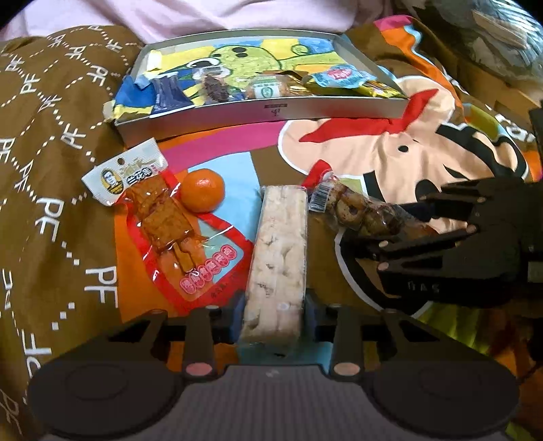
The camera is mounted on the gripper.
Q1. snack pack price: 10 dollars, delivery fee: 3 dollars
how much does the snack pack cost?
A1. 10 dollars

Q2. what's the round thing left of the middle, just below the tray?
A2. a small orange fruit

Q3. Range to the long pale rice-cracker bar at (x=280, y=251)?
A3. 0.170 m

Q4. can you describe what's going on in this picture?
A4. a black gripper is over a colorful patterned cloth, with a long pale wrapped bar between its fingers. a red snack packet and a small orange fruit are nearby, and a shallow tray of small packets sits at the back. another black robotic arm reaches in from the right, next to a small clear packet.

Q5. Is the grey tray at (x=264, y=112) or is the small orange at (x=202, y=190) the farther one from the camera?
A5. the grey tray

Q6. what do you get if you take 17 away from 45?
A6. 45 minus 17 is 28.

